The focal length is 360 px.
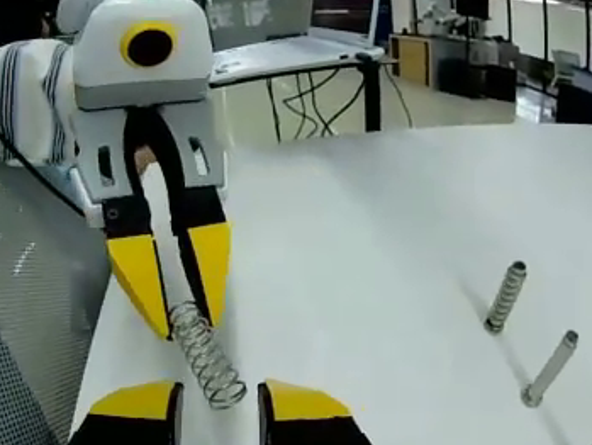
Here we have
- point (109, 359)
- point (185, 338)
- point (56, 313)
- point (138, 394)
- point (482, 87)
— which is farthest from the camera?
point (482, 87)

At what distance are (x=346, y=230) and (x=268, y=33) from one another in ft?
19.20

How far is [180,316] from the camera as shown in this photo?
14.3 cm

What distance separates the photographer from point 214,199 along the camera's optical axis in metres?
0.17

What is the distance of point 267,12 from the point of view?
204.15 inches

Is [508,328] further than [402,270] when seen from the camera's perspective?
No

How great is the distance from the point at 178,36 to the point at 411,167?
15.64 inches

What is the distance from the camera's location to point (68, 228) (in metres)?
0.30

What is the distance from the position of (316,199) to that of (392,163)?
0.15 meters

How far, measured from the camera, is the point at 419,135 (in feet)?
1.98

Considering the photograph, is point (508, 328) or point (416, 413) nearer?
point (416, 413)

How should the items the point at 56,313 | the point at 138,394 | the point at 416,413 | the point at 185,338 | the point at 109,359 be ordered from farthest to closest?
the point at 56,313 > the point at 109,359 > the point at 416,413 > the point at 185,338 > the point at 138,394

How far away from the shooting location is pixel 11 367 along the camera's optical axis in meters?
0.18

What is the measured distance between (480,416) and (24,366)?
1.024 ft

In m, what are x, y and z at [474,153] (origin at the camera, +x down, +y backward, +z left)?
(-0.109, -0.532, -0.297)

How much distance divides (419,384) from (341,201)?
241 mm

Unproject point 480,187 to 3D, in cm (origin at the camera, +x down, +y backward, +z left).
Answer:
(-4.5, -42.7, -24.6)

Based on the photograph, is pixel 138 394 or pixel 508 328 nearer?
pixel 138 394

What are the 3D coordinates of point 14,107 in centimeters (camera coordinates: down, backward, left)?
(-9.7, -21.3, 22.1)

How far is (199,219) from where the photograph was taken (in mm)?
162

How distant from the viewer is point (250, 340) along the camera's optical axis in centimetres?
23.9

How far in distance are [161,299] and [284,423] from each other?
3.19 inches

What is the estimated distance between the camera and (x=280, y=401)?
0.309ft
